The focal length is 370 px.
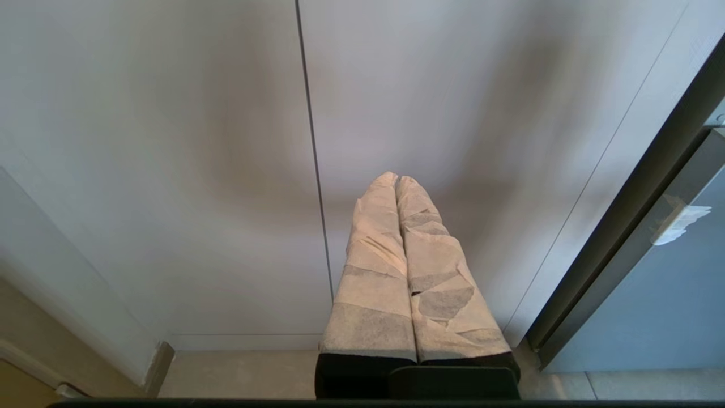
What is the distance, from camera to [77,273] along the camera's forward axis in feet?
2.372

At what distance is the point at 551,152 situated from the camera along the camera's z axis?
0.590m

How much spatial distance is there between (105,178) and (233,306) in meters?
0.423

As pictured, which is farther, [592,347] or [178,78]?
[592,347]

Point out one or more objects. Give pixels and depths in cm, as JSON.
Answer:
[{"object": "cabinet doors", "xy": [226, 141], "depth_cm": 55.6}]

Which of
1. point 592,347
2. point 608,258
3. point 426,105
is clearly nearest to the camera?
point 426,105

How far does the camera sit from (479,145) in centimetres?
57.7

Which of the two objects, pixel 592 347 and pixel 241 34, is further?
pixel 592 347

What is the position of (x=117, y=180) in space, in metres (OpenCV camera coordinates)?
(-0.387, -0.039, 0.599)

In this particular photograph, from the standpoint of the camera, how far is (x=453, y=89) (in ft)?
1.664

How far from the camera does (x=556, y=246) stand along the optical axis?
0.763 meters

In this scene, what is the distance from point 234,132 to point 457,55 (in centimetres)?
32.6

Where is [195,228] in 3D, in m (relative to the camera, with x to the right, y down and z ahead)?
(-0.302, 0.044, 0.688)

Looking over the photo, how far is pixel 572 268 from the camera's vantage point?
0.846m

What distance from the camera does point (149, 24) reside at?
43.6cm

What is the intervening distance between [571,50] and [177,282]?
0.831 m

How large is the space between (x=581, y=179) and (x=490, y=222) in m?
0.167

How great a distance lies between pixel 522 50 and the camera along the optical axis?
0.472 m
